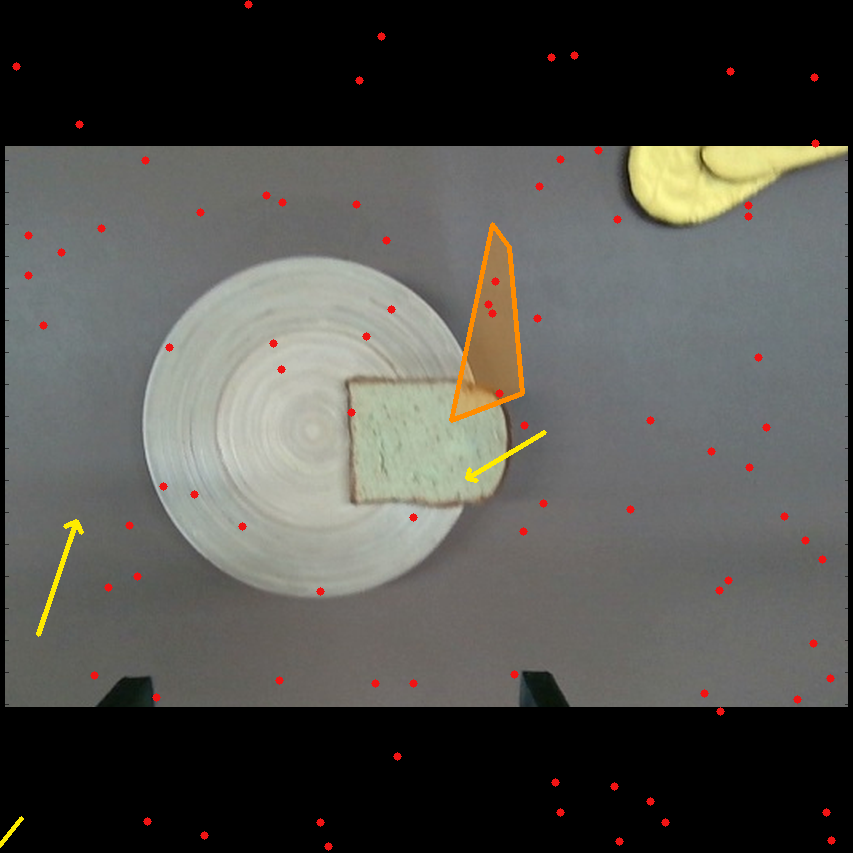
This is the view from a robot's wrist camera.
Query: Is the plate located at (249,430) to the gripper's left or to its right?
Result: left
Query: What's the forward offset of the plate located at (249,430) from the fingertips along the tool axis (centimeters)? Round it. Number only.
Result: 42
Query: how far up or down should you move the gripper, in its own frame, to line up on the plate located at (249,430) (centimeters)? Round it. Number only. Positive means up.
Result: +5
